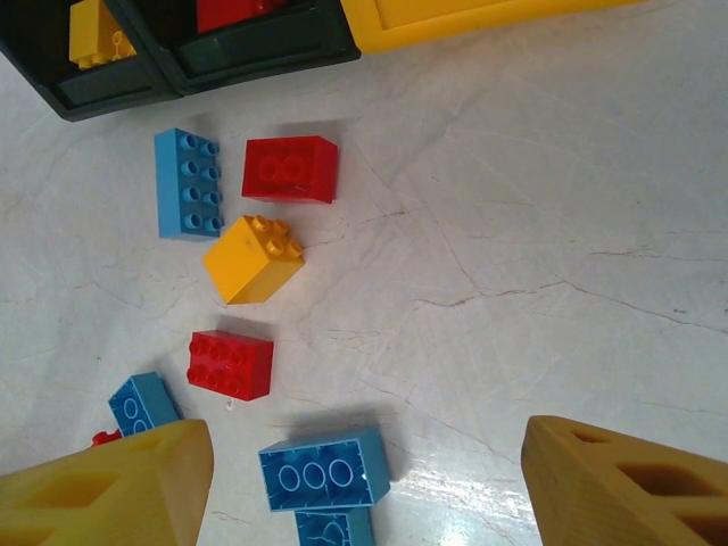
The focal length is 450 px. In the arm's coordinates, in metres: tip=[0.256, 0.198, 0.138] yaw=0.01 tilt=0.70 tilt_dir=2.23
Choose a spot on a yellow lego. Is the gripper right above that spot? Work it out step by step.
Yellow lego: at (254, 258)
Spot straight below the gripper: (490, 368)
Offset right in the image ≈ -0.110 m
Offset up in the image ≈ 0.054 m
Image right, in the arm's axes = (cos(yaw), sin(yaw)) = (cos(0.01), sin(0.01)) = (1.000, 0.010)
Image up, in the arm's axes = (-sin(yaw), cos(yaw)) = (-0.010, 1.000)
Move = offset right · image right + offset up · image up = -0.110 · (1.000, 0.010) + 0.054 · (-0.010, 1.000) = (-0.111, 0.053) m
New position = tip + move = (0.256, 0.198) + (-0.111, 0.053) = (0.145, 0.251) m
Distance to move = √((-0.111)² + 0.053²) = 0.123 m
Lined up (within 0.02 m)? 0.123 ≥ 0.02, so no
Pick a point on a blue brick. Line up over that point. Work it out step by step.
Blue brick: at (140, 404)
Spot straight below the gripper: (490, 368)
Offset right in the image ≈ -0.218 m
Offset up in the image ≈ -0.032 m
Image right, in the arm's axes = (cos(yaw), sin(yaw)) = (cos(0.01), sin(0.01)) = (1.000, 0.010)
Image up, in the arm's axes = (-sin(yaw), cos(yaw)) = (-0.010, 1.000)
Move = offset right · image right + offset up · image up = -0.218 · (1.000, 0.010) + (-0.032) · (-0.010, 1.000) = (-0.218, -0.034) m
New position = tip + move = (0.256, 0.198) + (-0.218, -0.034) = (0.038, 0.164) m
Distance to move = √((-0.218)² + (-0.034)²) = 0.221 m
Already lined up (within 0.02 m)? 0.221 ≥ 0.02, so no
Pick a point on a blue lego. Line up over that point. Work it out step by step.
Blue lego: at (188, 173)
Spot straight below the gripper: (490, 368)
Offset right in the image ≈ -0.165 m
Offset up in the image ≈ 0.109 m
Image right, in the arm's axes = (cos(yaw), sin(yaw)) = (cos(0.01), sin(0.01)) = (1.000, 0.010)
Image up, in the arm's axes = (-sin(yaw), cos(yaw)) = (-0.010, 1.000)
Move = offset right · image right + offset up · image up = -0.165 · (1.000, 0.010) + 0.109 · (-0.010, 1.000) = (-0.166, 0.107) m
New position = tip + move = (0.256, 0.198) + (-0.166, 0.107) = (0.090, 0.305) m
Distance to move = √((-0.166)² + 0.107²) = 0.197 m
Already lined up (within 0.02 m)? 0.197 ≥ 0.02, so no
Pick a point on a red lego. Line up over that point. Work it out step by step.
Red lego: at (287, 170)
Spot straight below the gripper: (490, 368)
Offset right in the image ≈ -0.097 m
Offset up in the image ≈ 0.102 m
Image right, in the arm's axes = (cos(yaw), sin(yaw)) = (cos(0.01), sin(0.01)) = (1.000, 0.010)
Image up, in the arm's axes = (-sin(yaw), cos(yaw)) = (-0.010, 1.000)
Move = offset right · image right + offset up · image up = -0.097 · (1.000, 0.010) + 0.102 · (-0.010, 1.000) = (-0.098, 0.101) m
New position = tip + move = (0.256, 0.198) + (-0.098, 0.101) = (0.158, 0.299) m
Distance to move = √((-0.098)² + 0.101²) = 0.141 m
Already lined up (within 0.02 m)? 0.141 ≥ 0.02, so no
